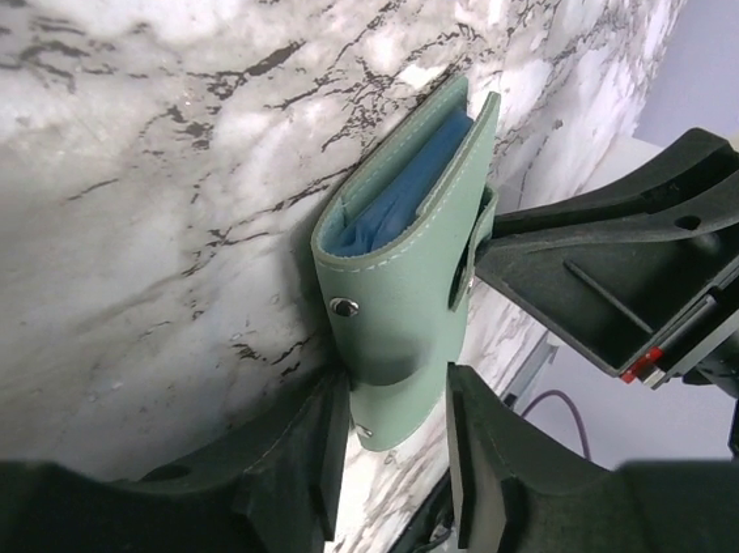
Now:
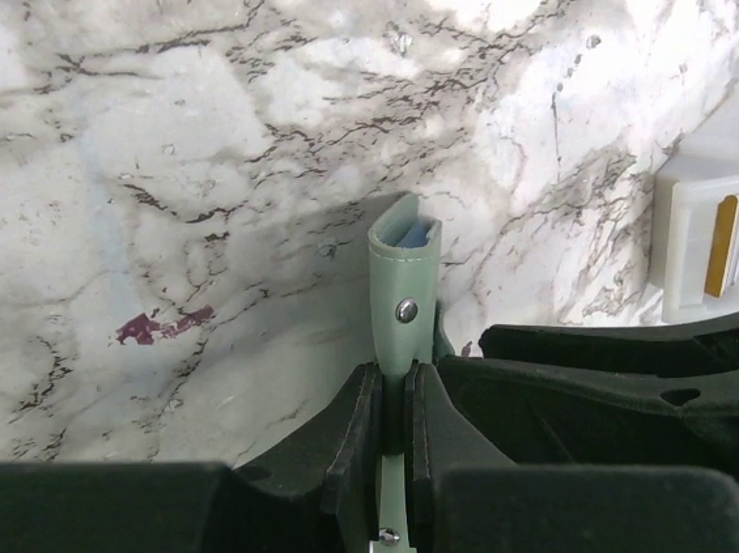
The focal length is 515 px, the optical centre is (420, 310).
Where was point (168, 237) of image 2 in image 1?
[255, 383]
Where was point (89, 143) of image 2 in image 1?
[215, 313]
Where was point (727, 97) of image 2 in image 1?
[610, 148]
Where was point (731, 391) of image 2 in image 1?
moved
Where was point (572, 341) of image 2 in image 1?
moved
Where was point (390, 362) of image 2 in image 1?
moved
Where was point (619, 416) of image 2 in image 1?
moved
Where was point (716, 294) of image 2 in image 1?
hidden
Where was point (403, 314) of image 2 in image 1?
moved
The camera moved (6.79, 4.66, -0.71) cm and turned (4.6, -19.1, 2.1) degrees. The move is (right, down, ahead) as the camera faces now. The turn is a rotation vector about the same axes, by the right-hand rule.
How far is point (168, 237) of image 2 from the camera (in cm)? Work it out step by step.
In image 1: (255, 383)
Lens distortion: small
Without the rotation = (255, 383) rotated by (-4.6, 19.1, -2.1) degrees = (434, 424)
Disparity in x = 434 - 168 = 266 px
Pixels from centre = 434 - 420 = 14 px
Depth = (focal length * move right - pixels from centre * move ahead) / disparity = (515 * 6.79 - 14 * (-0.71)) / 266 = (3496.85 - (-9.94)) / 266 = 3506.79 / 266 = 13.2 cm
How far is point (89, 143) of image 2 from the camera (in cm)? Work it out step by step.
In image 1: (215, 313)
Lens distortion: small
Without the rotation = (215, 313) rotated by (-4.6, 19.1, -2.1) degrees = (397, 357)
Disparity in x = 397 - 89 = 308 px
Pixels from centre = 397 - 420 = -23 px
Depth = (focal length * move right - pixels from centre * move ahead) / disparity = (515 * 6.79 - (-23) * (-0.71)) / 308 = (3496.85 - 16.33) / 308 = 3480.52 / 308 = 11.3 cm
